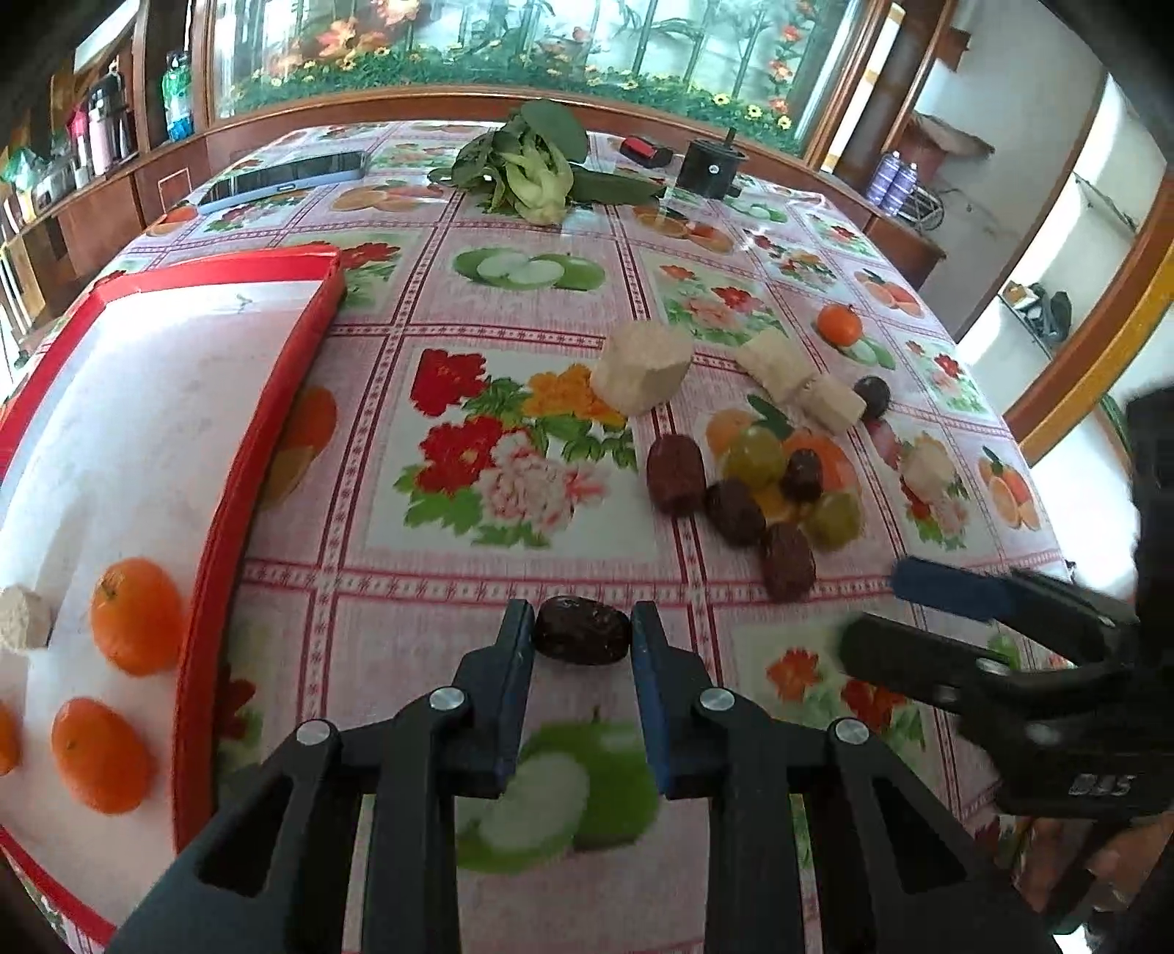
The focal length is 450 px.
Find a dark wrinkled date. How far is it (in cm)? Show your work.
Position in the image: (577, 630)
Edges: (575, 664), (591, 599)
Span in pixels = √((591 − 575)² + (664 − 599)²) = 67 px
Real span ≈ 1.8 cm
Distance from the camera = focal length × real span / span in pixels = 450 × 1.8 / 67 = 12.1 cm
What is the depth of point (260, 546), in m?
0.123
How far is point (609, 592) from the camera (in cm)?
14.2
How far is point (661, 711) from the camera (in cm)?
7.7
